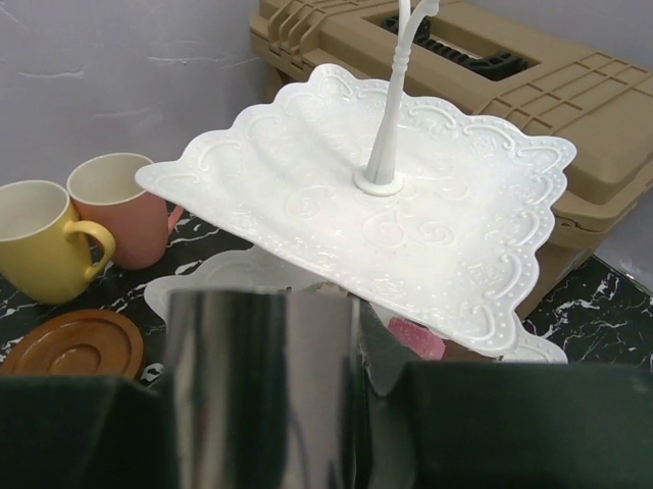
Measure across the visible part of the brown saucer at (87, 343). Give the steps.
Real span ~ 10.1 cm
Opposite edges: (19, 341), (143, 345)
Apparent span = sqrt((143 - 19)**2 + (345 - 341)**2) = 124 px
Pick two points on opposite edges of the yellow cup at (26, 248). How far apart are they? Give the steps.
Real span ~ 8.9 cm
Opposite edges: (2, 275), (71, 202)
Apparent span = sqrt((71 - 2)**2 + (275 - 202)**2) = 100 px
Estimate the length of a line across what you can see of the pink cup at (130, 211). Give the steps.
Real span ~ 11.7 cm
Opposite edges: (96, 157), (159, 256)
Apparent span = sqrt((159 - 96)**2 + (256 - 157)**2) = 117 px
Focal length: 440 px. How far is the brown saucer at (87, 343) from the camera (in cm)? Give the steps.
Distance from the camera = focal length * real span / apparent span = 440 * 10.1 / 124 = 35.8 cm
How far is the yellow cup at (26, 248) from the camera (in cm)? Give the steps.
Distance from the camera = focal length * real span / apparent span = 440 * 8.9 / 100 = 39.2 cm
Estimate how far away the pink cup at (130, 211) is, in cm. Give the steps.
Distance from the camera = focal length * real span / apparent span = 440 * 11.7 / 117 = 44.0 cm
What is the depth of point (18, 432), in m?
0.031
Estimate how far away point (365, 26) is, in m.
0.429
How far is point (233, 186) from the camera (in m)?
0.177
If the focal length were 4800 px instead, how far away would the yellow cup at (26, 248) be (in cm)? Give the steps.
Distance from the camera = focal length * real span / apparent span = 4800 * 8.9 / 100 = 427.2 cm
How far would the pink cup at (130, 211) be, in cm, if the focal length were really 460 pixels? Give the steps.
Distance from the camera = focal length * real span / apparent span = 460 * 11.7 / 117 = 46.0 cm
